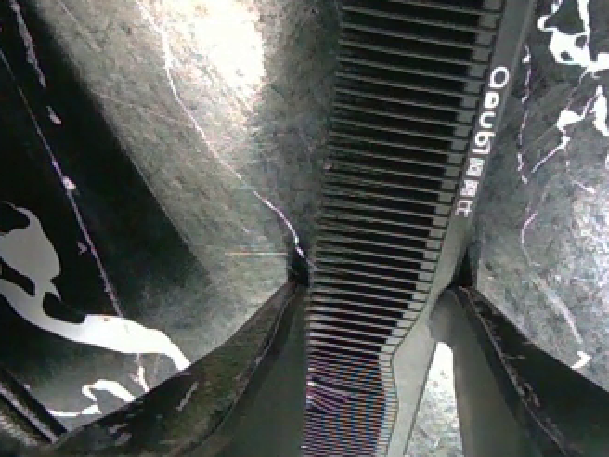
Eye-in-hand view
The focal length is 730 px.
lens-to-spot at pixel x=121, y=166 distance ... 13.7 cm
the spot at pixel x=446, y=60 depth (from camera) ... 11.4 cm
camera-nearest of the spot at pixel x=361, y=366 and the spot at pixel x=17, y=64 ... the spot at pixel x=17, y=64
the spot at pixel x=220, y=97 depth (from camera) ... 12.5 cm
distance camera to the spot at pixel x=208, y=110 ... 12.7 cm
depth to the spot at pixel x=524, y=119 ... 12.0 cm
